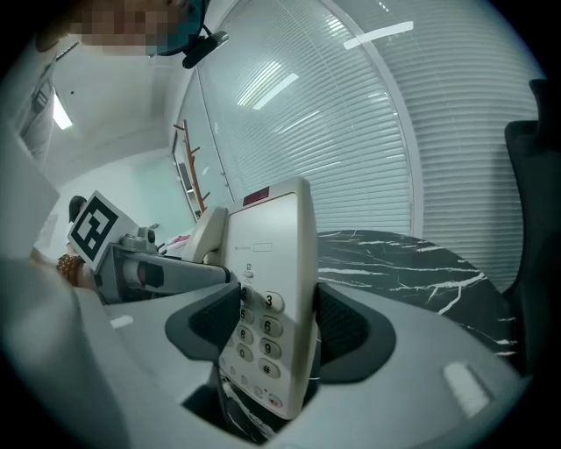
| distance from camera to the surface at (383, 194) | 39 cm. |
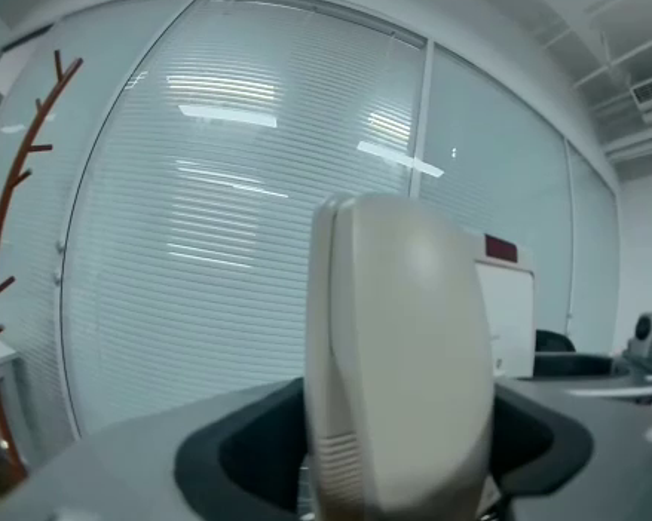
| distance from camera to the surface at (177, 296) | 60 cm. |
